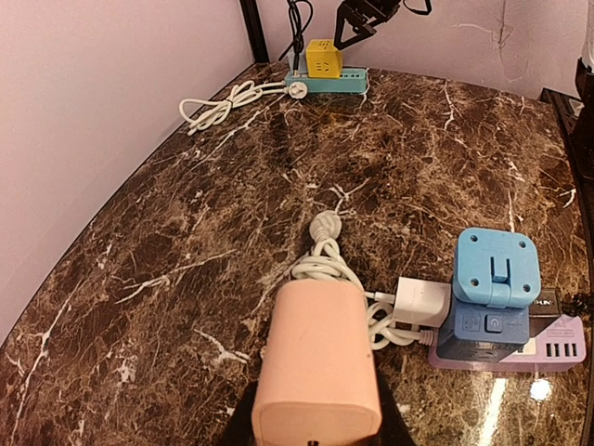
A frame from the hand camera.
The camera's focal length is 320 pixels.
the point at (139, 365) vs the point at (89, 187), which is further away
point at (89, 187)
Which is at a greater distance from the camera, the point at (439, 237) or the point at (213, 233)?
point at (213, 233)
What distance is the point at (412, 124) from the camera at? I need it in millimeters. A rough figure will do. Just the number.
475
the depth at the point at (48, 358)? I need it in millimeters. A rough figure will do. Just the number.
308
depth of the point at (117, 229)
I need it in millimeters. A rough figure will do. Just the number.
437
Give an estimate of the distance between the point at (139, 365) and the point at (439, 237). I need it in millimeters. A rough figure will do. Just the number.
360
